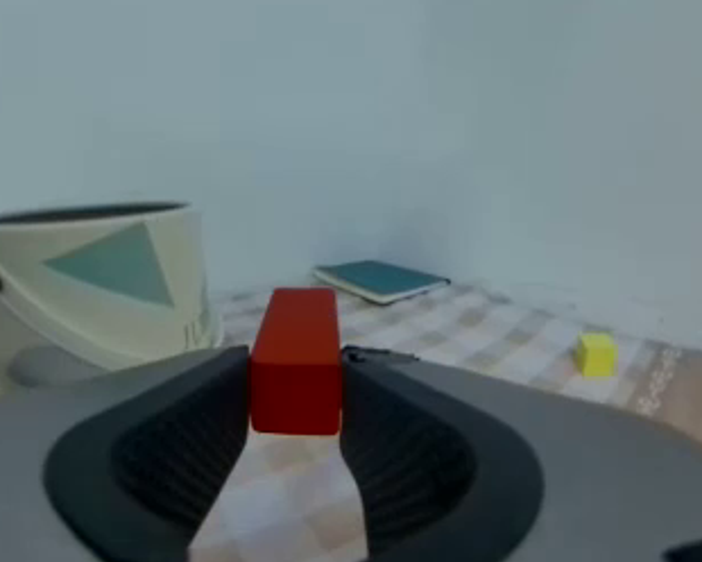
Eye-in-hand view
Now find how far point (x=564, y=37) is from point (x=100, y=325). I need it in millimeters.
About 555 millimeters
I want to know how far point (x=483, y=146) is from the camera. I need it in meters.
About 0.490 meters
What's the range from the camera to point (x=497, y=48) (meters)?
About 0.416 meters
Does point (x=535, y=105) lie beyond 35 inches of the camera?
No
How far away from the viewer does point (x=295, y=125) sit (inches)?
About 24.1 inches
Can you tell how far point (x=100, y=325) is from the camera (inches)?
About 6.2 inches
